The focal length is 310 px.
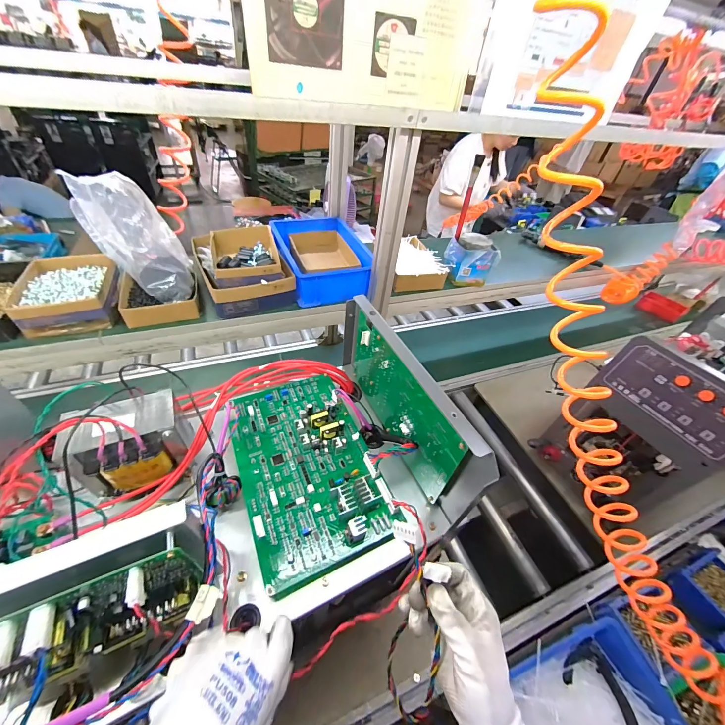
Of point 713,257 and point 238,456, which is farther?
point 713,257

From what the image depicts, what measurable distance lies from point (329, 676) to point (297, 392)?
54.4cm

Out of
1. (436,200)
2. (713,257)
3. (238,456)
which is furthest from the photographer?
(436,200)

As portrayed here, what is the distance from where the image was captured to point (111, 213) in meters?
0.59

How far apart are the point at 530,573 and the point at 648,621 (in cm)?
27.4

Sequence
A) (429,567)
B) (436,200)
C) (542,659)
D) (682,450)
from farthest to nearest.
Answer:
(436,200)
(682,450)
(542,659)
(429,567)

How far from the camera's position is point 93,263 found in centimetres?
67.2

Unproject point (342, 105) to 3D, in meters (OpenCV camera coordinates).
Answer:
(-0.028, -0.362, 0.440)

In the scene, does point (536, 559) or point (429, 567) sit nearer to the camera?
point (429, 567)

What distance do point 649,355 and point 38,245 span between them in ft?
7.72

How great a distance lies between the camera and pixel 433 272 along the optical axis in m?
0.81

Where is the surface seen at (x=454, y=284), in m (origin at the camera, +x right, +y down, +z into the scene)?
(0.256, -0.216, 0.872)

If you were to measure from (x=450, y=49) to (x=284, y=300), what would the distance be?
19.89 inches

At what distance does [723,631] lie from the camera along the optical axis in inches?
24.54

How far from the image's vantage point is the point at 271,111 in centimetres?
41.3

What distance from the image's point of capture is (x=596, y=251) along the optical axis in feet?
1.18

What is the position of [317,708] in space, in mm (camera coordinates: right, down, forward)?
(-80, 620, 560)

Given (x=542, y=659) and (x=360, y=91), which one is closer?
(x=360, y=91)

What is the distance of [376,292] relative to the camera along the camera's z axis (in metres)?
0.71

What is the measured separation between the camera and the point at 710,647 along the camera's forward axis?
0.59 meters

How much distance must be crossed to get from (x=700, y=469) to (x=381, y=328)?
2.425 feet

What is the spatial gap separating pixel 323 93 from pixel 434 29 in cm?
17.3

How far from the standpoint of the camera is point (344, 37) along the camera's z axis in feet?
1.29
